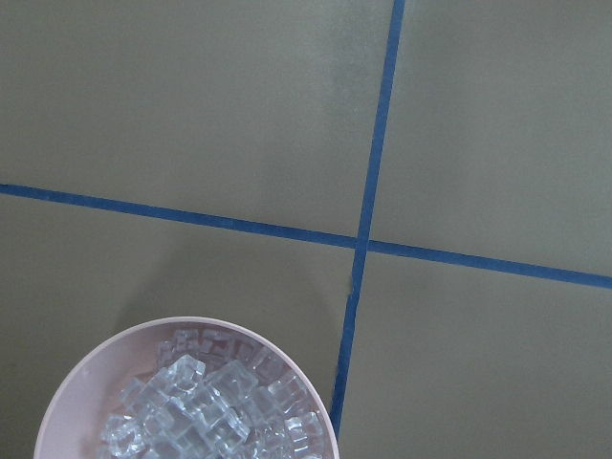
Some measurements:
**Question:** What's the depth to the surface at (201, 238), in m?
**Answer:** Approx. 0.395 m.

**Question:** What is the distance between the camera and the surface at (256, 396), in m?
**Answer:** Approx. 0.324 m.

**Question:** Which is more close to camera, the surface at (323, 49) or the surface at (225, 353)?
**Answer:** The surface at (225, 353).

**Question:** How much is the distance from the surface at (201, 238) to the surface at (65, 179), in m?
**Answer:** Approx. 0.140 m.

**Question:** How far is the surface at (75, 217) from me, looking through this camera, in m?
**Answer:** Approx. 0.403 m.

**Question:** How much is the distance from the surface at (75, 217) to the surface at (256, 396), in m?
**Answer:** Approx. 0.233 m.

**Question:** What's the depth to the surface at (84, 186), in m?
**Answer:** Approx. 0.405 m.

